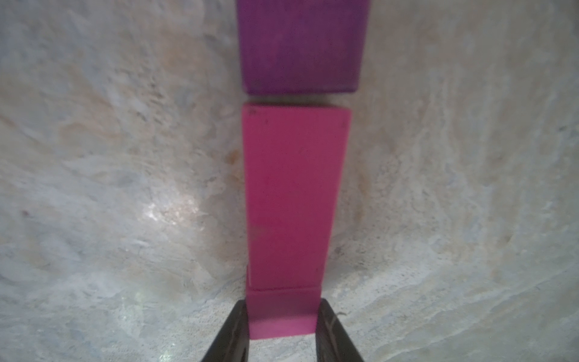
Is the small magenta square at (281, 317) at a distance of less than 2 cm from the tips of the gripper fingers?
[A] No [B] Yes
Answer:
[B]
